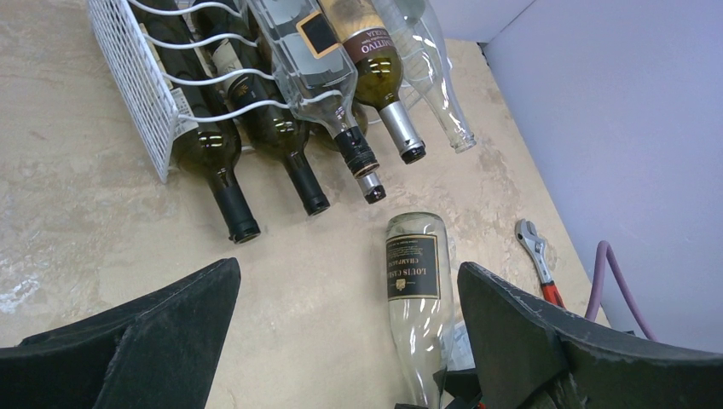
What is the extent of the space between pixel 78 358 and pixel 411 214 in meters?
0.418

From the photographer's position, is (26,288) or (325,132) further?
(325,132)

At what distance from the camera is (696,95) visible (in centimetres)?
62.0

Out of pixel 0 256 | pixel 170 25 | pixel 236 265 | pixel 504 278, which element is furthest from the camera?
pixel 504 278

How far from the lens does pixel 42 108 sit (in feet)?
1.196

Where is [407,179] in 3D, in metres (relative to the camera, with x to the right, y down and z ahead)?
(0.067, -0.043, 0.593)

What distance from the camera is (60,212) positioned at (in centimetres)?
34.3

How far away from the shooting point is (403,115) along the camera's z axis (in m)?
0.417

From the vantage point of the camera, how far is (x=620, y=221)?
0.743 metres

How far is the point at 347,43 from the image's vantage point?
1.301 ft

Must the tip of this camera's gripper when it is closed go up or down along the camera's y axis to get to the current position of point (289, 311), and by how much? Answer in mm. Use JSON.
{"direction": "down", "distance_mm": 96}

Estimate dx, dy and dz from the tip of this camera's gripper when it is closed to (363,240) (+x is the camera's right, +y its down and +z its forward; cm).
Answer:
(0.4, 2.3, 36.0)

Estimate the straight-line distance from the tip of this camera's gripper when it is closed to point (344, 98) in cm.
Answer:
24.5

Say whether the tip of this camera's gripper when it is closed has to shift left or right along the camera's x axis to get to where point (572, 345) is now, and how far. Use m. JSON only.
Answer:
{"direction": "right", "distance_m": 0.047}

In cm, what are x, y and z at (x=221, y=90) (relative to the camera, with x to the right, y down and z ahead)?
(-15.1, -12.0, 38.1)

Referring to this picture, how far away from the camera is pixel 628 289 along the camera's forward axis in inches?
29.48

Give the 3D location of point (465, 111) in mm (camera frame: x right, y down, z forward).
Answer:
(202, -192, 744)

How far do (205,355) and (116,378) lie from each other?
0.143 feet

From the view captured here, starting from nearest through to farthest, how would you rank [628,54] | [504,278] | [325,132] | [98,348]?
1. [98,348]
2. [325,132]
3. [504,278]
4. [628,54]

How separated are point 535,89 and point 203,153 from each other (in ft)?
2.486

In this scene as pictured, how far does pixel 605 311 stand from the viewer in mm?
788

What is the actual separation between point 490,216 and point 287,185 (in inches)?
15.03

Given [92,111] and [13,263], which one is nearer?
[13,263]

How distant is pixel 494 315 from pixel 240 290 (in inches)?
13.72

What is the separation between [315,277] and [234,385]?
0.475 feet

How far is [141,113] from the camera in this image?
0.360 metres

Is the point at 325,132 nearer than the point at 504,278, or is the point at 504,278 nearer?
the point at 325,132
